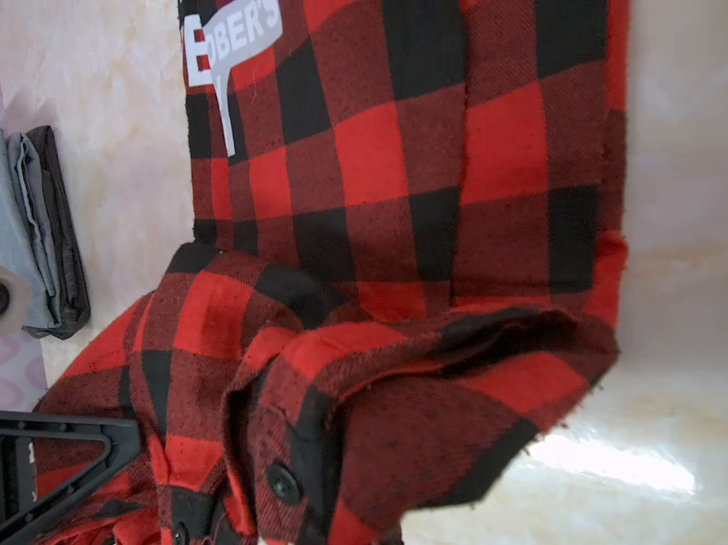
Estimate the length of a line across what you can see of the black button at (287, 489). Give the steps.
Real size ≈ 1.2 cm
Endpoints: (268, 467), (299, 503)
Size in the image = sqrt((299 - 268)^2 + (503 - 467)^2) = 48 px
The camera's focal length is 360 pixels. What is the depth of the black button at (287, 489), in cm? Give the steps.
Distance = focal length * real size / size in the image = 360 * 1.2 / 48 = 9.0 cm
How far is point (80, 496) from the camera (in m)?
0.149
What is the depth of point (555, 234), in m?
0.134
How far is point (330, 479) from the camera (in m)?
0.082
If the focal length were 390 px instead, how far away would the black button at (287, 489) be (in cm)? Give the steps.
Distance = focal length * real size / size in the image = 390 * 1.2 / 48 = 9.8 cm
